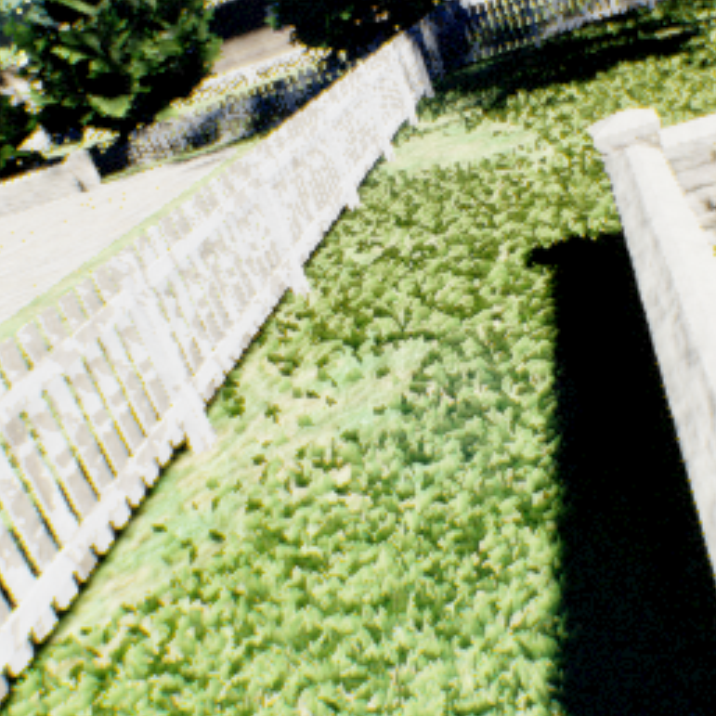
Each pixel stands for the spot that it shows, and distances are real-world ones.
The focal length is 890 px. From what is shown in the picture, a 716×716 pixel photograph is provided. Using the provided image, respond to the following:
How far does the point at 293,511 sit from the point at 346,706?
154 cm

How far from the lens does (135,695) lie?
4.01 m

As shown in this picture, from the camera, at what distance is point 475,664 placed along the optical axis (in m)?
3.39

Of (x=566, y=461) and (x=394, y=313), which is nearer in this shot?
(x=566, y=461)

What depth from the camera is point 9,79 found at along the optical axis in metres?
57.3

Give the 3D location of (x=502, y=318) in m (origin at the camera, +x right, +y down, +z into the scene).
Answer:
(1.04, -0.30, 6.21)

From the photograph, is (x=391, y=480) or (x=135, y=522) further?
(x=135, y=522)

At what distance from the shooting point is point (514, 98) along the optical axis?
14.0 m

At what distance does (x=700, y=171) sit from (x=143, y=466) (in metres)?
4.03

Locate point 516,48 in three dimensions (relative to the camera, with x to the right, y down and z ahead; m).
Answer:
(3.92, -7.59, 20.77)

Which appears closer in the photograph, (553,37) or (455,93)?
(455,93)

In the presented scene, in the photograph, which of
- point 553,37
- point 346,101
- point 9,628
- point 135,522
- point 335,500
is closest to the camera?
point 9,628

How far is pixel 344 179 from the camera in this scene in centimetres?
1057

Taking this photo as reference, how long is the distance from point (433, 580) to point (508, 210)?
5.20 m

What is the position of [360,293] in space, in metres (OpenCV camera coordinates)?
(0.05, -0.61, 7.90)

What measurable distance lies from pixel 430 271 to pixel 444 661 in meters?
4.48

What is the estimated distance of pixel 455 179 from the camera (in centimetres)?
1041

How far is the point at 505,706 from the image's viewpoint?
3.14 metres

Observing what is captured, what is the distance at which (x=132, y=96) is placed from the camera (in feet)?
78.6

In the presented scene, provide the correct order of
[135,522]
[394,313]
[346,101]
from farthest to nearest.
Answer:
1. [346,101]
2. [394,313]
3. [135,522]

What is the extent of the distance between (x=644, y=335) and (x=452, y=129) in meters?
9.19

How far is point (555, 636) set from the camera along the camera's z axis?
3386 mm

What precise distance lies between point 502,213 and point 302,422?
141 inches
